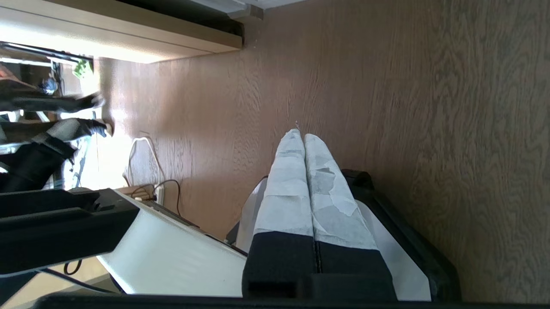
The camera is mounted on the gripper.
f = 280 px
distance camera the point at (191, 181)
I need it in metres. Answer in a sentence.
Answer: From where the picture was taken, the point at (191, 181) is about 1.34 m away.
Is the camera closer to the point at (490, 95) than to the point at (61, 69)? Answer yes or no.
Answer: yes
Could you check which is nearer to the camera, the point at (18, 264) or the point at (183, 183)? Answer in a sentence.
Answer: Between the point at (18, 264) and the point at (183, 183), the one closer to the camera is the point at (18, 264).
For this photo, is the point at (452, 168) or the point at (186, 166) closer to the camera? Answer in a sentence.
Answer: Of the point at (452, 168) and the point at (186, 166), the shallower in depth is the point at (452, 168).
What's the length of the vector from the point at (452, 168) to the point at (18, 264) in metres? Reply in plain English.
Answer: Straight-line distance, the point at (452, 168) to the point at (18, 264): 0.70 m.
